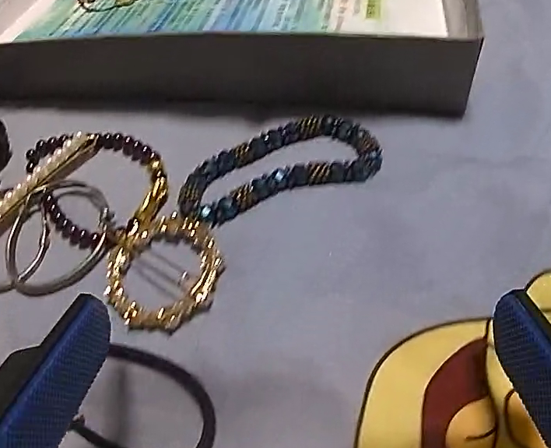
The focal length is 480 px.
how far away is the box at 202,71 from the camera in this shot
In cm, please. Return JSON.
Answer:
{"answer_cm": 18.2}
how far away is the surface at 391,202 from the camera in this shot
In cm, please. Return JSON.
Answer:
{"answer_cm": 15.0}
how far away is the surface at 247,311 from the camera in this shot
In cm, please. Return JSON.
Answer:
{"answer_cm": 13.9}
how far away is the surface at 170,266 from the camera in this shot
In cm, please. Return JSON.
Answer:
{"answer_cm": 15.1}
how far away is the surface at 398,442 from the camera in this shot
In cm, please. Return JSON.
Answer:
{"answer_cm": 11.6}
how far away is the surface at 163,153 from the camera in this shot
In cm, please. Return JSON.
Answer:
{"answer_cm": 18.3}
